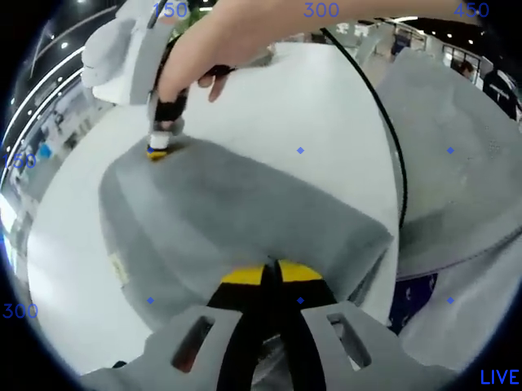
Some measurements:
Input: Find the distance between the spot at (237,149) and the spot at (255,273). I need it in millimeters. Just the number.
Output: 163
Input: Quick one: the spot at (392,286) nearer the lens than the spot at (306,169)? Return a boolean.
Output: true
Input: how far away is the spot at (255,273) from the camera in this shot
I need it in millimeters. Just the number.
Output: 97
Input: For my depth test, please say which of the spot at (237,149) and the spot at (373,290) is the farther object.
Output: spot at (237,149)
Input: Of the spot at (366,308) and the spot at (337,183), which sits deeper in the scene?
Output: spot at (337,183)
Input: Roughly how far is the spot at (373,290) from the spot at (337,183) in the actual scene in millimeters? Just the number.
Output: 119
